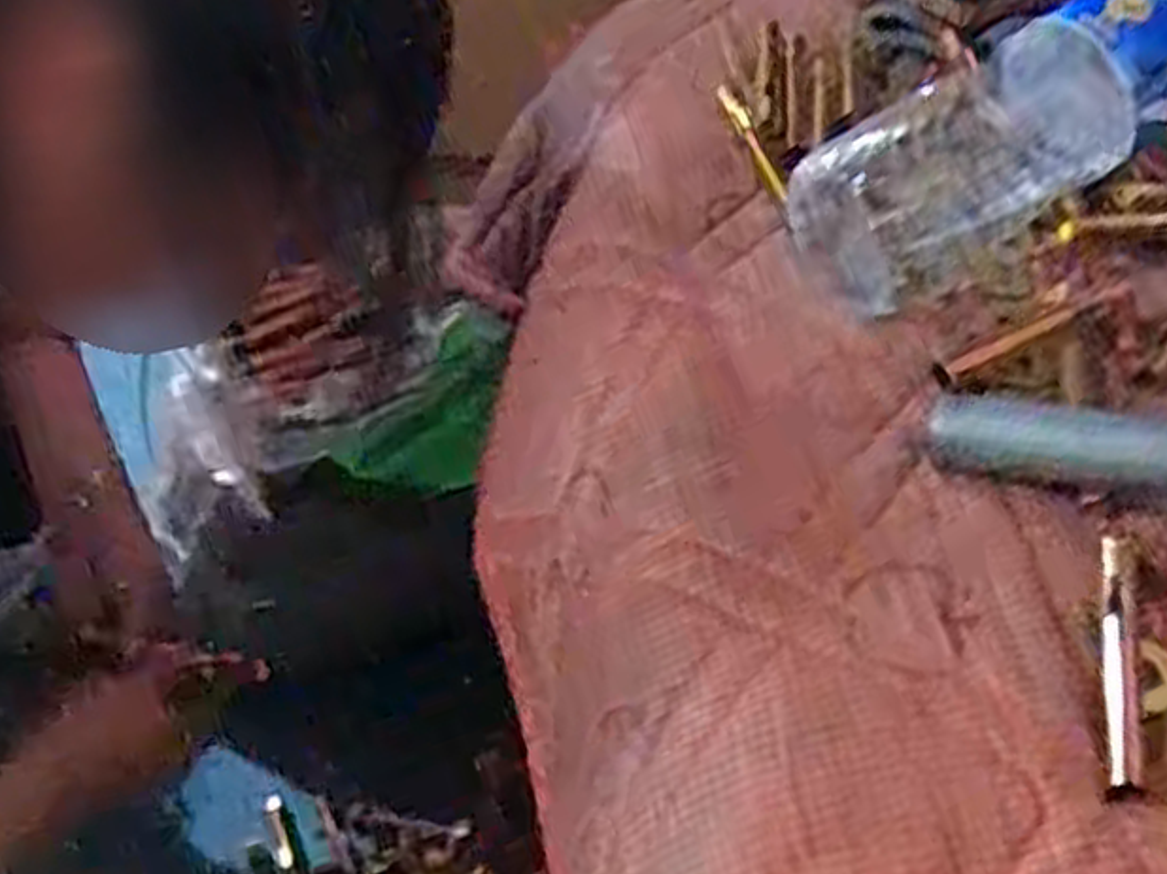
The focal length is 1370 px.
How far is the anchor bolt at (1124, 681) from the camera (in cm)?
38.7
